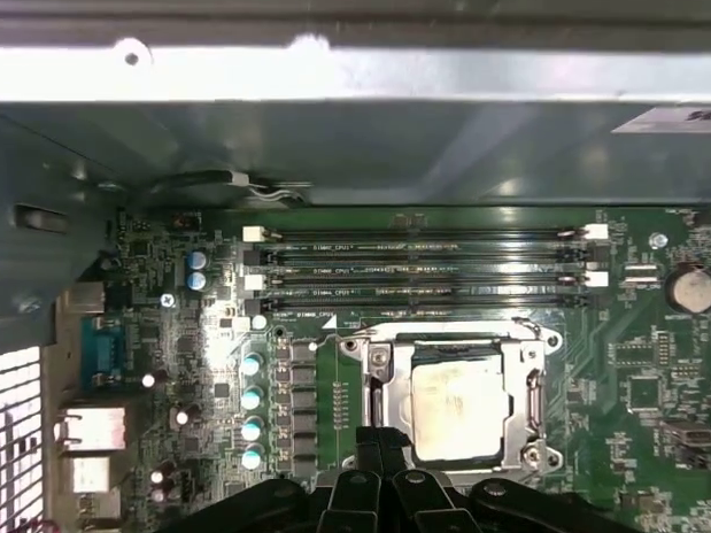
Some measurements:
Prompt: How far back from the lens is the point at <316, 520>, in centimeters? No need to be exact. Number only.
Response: 10

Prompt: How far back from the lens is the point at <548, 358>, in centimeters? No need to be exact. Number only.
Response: 21

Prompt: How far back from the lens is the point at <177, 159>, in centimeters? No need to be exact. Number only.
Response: 13

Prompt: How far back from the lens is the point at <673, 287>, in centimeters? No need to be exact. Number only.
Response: 21

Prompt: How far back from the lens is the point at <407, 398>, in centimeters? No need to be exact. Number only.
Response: 20

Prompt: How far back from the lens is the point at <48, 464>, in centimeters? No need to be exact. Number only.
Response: 17

